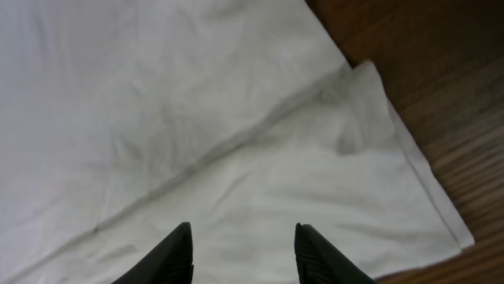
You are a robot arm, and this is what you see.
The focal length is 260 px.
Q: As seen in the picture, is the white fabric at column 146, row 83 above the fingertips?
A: Yes
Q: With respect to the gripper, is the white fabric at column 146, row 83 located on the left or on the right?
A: Left
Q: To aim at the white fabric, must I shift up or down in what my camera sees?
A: Up
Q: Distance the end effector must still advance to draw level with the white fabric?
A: 10.0 centimeters
